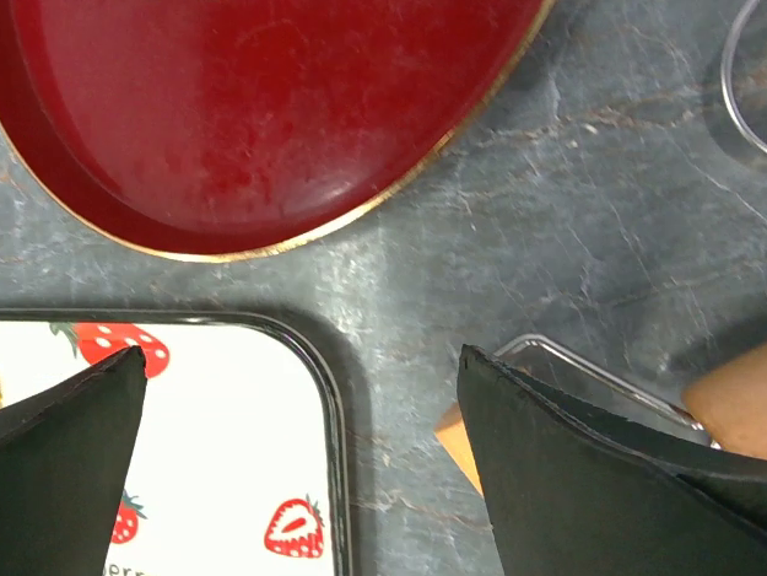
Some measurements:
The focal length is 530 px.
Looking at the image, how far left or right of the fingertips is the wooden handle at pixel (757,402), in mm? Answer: Right: 128 mm
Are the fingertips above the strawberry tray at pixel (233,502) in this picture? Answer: Yes
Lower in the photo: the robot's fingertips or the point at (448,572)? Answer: The point at (448,572)
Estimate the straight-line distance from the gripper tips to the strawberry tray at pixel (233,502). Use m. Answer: 0.154 m
